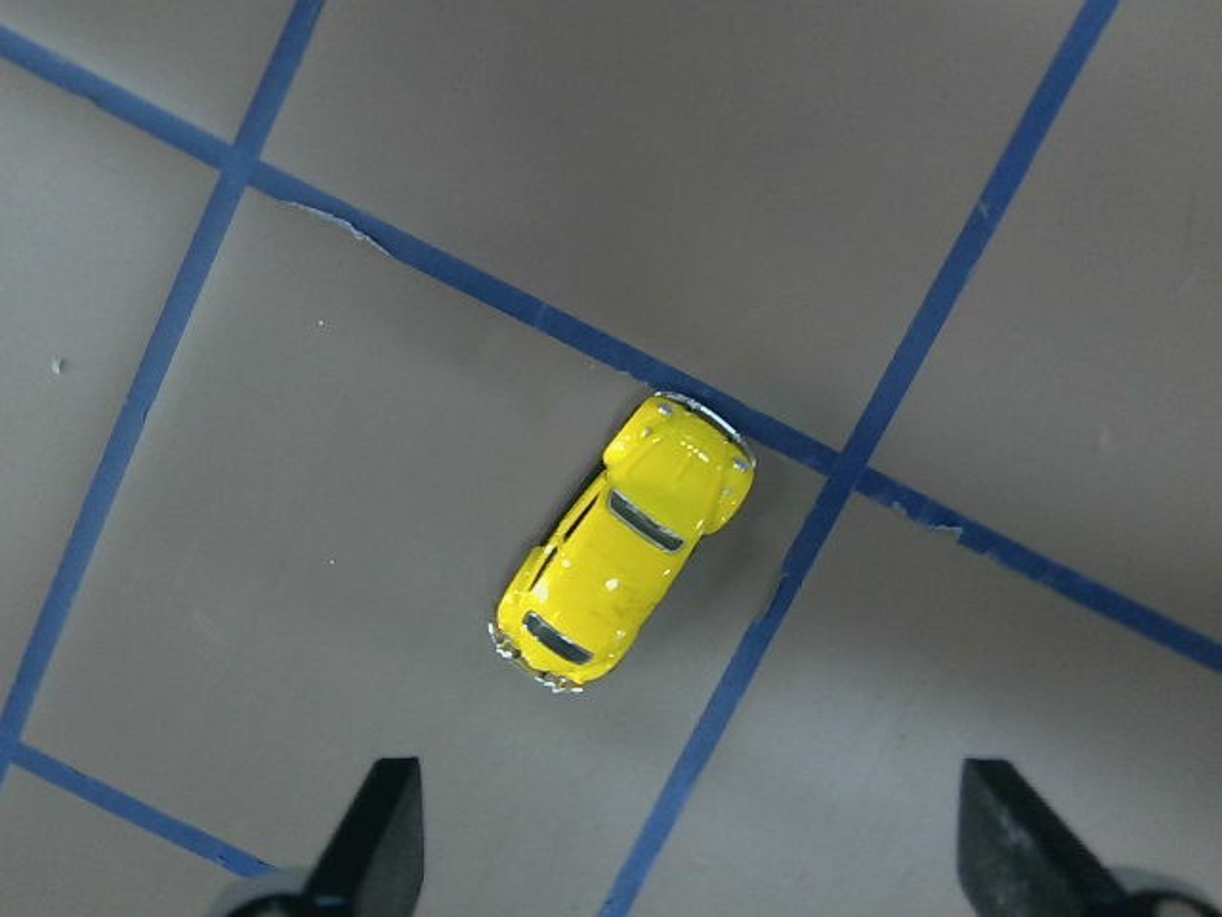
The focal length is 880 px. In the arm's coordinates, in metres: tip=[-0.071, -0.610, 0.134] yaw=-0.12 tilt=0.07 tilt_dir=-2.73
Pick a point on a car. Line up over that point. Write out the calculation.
Car: pixel (673, 478)
Going straight down, the gripper lands at: (679, 581)
Offset right in the picture ≈ -0.002 m
Offset up in the picture ≈ 0.037 m
Picture right, in the arm's axes = (cos(yaw), sin(yaw)) = (cos(-0.12), sin(-0.12)) = (0.993, -0.120)
Picture up, in the arm's axes = (-sin(yaw), cos(yaw)) = (0.120, 0.993)
Move = offset right × picture right + offset up × picture up = -0.002 × (0.993, -0.120) + 0.037 × (0.120, 0.993) = (0.002, 0.037) m
Goal = tip + move = (-0.071, -0.610) + (0.002, 0.037) = (-0.069, -0.573) m
Distance to move = √(0.002² + 0.037²) = 0.037 m
Lined up already (within 0.02 m)? 0.037 ≥ 0.02, so no
